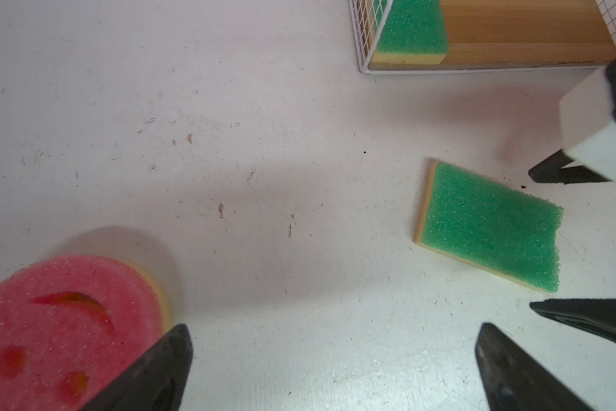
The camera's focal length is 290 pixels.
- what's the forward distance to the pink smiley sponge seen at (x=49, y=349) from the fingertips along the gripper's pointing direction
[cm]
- ~4 centimeters
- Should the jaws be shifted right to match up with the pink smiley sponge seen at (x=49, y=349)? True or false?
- false
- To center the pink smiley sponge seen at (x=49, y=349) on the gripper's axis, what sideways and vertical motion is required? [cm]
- 16 centimeters to the left, 6 centimeters down
